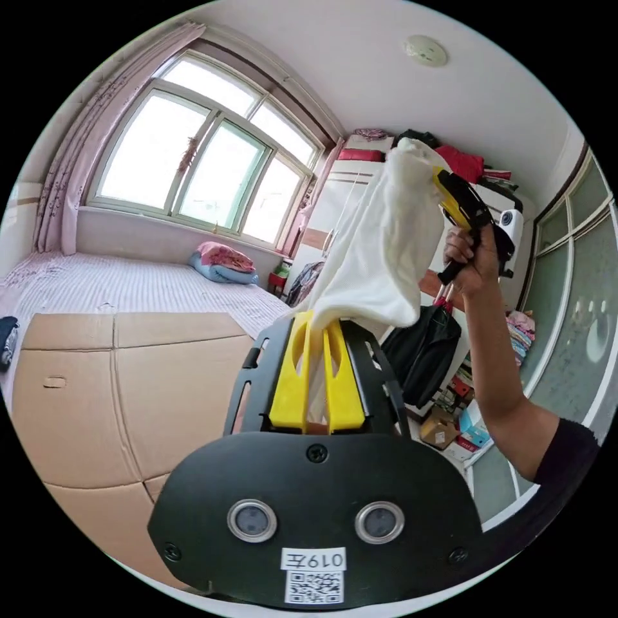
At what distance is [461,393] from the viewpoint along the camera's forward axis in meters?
1.503

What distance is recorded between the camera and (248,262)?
1.863m

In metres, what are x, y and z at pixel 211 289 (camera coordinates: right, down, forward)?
(-0.826, -0.201, 1.364)

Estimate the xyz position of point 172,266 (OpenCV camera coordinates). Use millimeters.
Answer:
(-1395, -475, 1467)

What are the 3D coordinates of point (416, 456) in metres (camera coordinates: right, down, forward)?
(0.035, 0.047, 0.042)

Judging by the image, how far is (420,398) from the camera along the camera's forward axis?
147.8 centimetres

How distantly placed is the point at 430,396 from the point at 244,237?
9.668 feet

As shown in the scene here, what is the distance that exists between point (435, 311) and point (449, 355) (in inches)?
17.30

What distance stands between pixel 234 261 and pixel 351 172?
1972 millimetres

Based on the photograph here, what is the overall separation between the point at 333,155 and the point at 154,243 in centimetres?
277.5

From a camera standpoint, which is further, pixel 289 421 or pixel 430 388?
pixel 430 388

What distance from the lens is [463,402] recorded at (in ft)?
4.897

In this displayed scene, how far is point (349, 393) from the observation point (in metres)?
0.072

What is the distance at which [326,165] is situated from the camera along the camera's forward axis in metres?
2.280

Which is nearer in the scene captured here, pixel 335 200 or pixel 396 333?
pixel 396 333

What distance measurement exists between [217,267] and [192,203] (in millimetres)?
1003

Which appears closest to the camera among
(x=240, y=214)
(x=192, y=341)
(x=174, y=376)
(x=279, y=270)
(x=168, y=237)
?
(x=174, y=376)

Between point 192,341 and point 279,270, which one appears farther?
point 279,270

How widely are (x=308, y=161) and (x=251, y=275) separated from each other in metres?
2.277

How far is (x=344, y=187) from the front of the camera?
209.5 centimetres

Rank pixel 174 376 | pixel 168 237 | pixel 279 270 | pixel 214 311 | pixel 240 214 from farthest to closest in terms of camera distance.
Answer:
pixel 279 270
pixel 240 214
pixel 168 237
pixel 214 311
pixel 174 376

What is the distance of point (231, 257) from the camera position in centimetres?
167.9

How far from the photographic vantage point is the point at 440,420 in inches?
54.04
